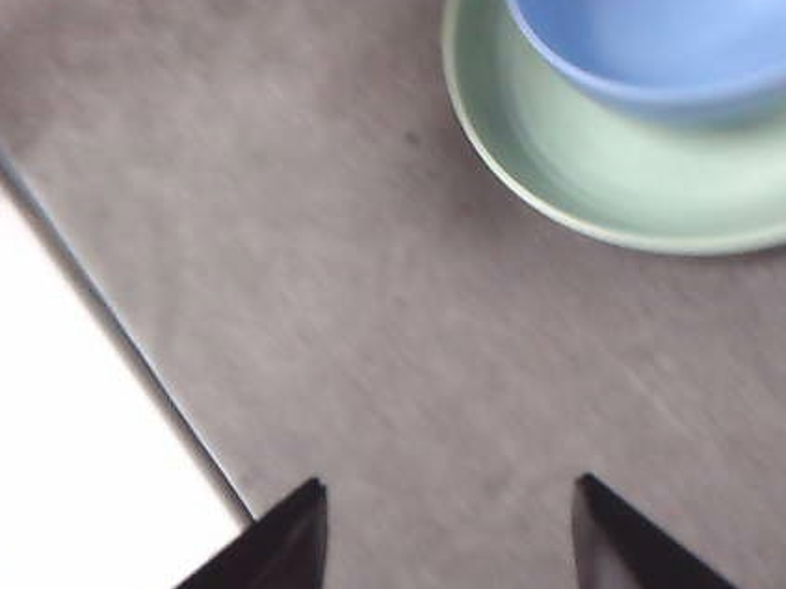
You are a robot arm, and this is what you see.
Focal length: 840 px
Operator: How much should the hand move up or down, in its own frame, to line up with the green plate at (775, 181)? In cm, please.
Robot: Up: 0.4 cm.
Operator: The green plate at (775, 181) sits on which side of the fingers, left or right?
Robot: Right.
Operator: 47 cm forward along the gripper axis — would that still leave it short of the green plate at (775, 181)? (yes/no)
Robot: No.
